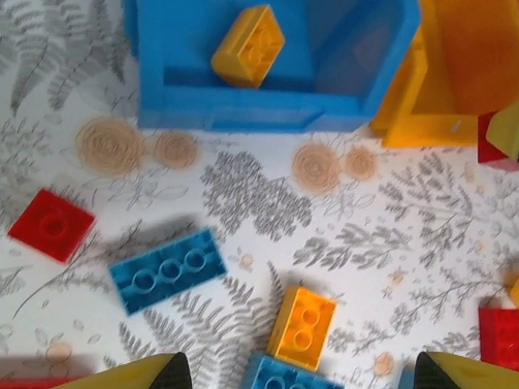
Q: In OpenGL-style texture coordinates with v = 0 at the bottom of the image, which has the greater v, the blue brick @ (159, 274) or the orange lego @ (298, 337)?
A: The blue brick
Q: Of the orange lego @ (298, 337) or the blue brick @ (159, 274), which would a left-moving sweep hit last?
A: The blue brick
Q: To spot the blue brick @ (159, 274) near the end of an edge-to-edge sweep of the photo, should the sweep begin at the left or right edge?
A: Right
